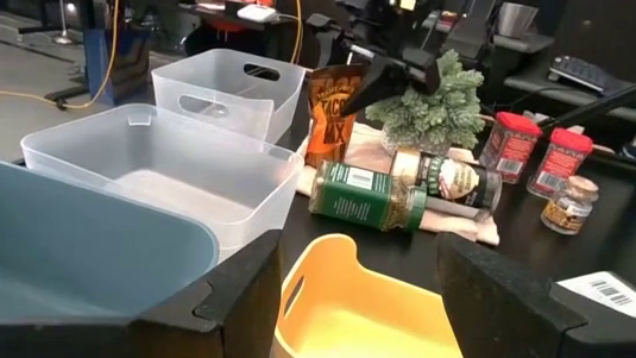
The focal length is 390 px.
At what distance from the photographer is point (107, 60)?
250.6cm

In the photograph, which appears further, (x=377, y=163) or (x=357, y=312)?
(x=377, y=163)

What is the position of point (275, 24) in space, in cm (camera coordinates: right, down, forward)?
(-25.1, -90.4, 225.2)

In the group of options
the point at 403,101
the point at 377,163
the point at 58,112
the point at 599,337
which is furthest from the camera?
the point at 58,112

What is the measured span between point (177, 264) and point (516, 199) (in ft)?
1.42

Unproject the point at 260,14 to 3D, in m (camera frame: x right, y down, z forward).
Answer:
(-0.314, -0.901, 2.112)

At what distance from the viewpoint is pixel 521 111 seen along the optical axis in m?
0.97

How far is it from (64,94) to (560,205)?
3000mm

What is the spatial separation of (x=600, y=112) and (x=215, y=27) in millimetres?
2301

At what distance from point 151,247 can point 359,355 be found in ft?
0.49

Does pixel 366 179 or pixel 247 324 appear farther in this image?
pixel 366 179

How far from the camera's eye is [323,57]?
1.483ft

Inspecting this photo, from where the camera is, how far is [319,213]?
1.243ft

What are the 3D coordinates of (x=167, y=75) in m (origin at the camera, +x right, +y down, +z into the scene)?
(-0.174, -0.119, 0.442)

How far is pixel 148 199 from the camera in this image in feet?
0.83

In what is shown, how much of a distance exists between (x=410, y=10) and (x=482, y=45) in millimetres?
264

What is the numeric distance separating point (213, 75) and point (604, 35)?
2.50m

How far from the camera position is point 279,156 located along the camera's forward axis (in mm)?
344

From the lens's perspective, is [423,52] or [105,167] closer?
[105,167]

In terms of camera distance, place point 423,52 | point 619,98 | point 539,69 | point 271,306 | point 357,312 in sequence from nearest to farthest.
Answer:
point 271,306
point 357,312
point 423,52
point 619,98
point 539,69

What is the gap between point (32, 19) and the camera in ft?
12.15

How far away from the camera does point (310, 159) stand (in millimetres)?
456

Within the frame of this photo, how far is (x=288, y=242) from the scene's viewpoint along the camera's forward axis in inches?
13.39
